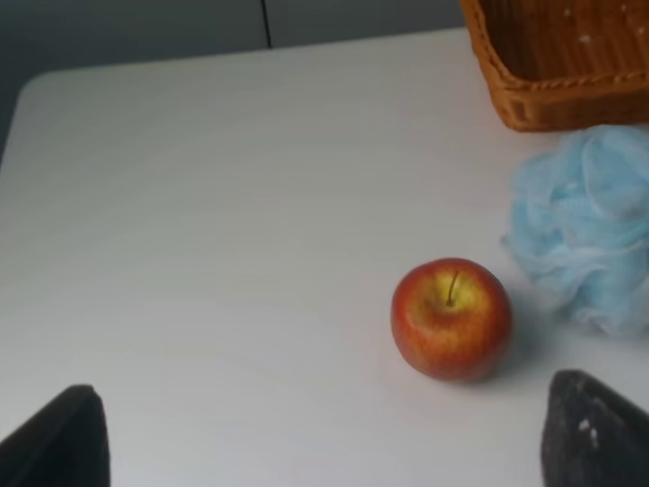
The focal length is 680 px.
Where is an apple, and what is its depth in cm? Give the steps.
Location: (451, 319)
Edge pixels: (451, 258), (451, 380)
Size in pixels = 380 − 258 = 122 px
Real size ≈ 8.0 cm
Distance = focal length × real size ÷ size in pixels = 680 × 8.0 ÷ 122 = 44.6 cm
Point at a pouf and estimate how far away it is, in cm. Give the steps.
Location: (587, 226)
Edge pixels: (576, 132), (576, 322)
Size in pixels = 322 − 132 = 190 px
Real size ≈ 12.9 cm
Distance = focal length × real size ÷ size in pixels = 680 × 12.9 ÷ 190 = 46.2 cm
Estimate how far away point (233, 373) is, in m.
0.500
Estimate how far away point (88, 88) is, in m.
0.698
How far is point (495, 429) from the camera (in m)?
0.453
